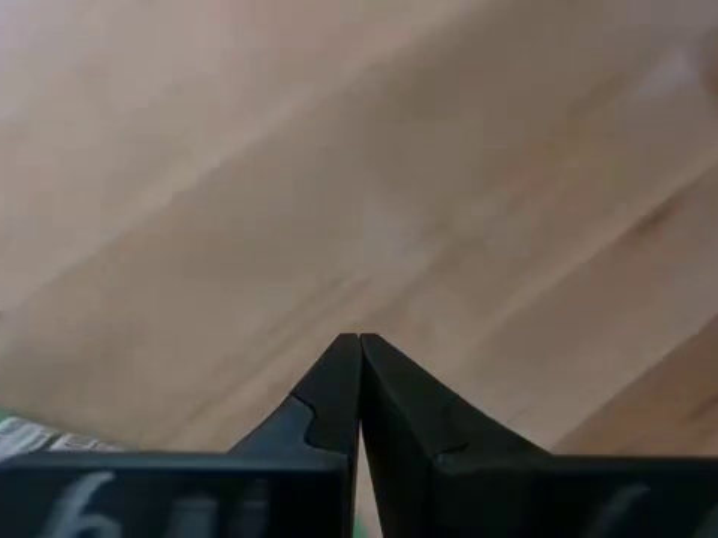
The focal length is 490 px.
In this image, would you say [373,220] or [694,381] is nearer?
[373,220]

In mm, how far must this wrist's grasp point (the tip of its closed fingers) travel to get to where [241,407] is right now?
53

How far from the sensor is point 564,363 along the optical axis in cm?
16.4

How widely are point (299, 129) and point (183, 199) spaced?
0.132 feet

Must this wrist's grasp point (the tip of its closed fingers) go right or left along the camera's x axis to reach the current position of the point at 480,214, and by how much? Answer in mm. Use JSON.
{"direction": "right", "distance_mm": 37}

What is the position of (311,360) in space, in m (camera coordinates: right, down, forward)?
(-0.015, 0.028, 0.146)

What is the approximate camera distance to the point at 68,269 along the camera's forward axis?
13.1 centimetres

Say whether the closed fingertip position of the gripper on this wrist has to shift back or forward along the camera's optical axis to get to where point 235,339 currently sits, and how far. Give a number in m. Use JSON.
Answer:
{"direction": "forward", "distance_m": 0.031}

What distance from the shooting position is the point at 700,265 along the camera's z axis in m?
0.174

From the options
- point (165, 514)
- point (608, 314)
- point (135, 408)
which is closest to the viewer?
point (165, 514)

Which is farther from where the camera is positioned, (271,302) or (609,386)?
(609,386)

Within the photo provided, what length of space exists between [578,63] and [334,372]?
13.9 centimetres

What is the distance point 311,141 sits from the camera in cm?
14.5

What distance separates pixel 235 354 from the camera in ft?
0.464

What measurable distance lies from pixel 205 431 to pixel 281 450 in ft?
0.310

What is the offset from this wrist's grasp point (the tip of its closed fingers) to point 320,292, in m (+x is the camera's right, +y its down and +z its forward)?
(-0.013, -0.013, 0.036)

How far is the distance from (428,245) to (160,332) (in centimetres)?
8.5

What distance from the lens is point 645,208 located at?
0.169 m

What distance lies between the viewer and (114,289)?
0.134m

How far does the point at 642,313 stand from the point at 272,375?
0.408 feet

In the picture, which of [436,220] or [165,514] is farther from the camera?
[436,220]

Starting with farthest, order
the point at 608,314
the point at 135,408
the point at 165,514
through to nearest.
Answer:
1. the point at 608,314
2. the point at 135,408
3. the point at 165,514

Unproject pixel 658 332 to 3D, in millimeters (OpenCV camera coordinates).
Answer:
(101, 21, 171)

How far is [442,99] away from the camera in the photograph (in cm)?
15.3

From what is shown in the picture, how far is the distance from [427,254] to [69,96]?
11.4 centimetres

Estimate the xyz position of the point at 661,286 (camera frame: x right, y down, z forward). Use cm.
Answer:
(10.1, 0.6, 17.1)

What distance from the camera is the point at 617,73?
0.545 ft
